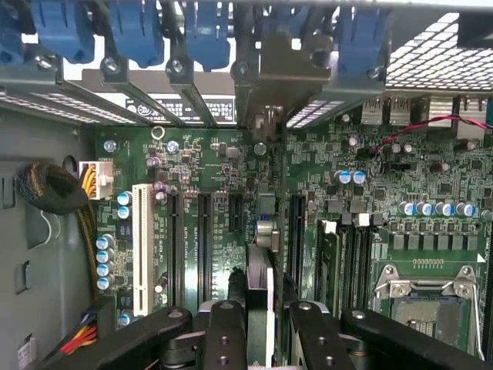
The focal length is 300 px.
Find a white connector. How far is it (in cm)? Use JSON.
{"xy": [139, 250], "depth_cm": 19.6}
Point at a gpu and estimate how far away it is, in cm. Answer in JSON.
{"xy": [259, 266], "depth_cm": 13.6}
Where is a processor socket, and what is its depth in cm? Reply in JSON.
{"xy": [427, 307], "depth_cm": 21.2}
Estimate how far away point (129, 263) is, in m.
0.21
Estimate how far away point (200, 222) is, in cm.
20.5
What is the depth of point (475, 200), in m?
0.21
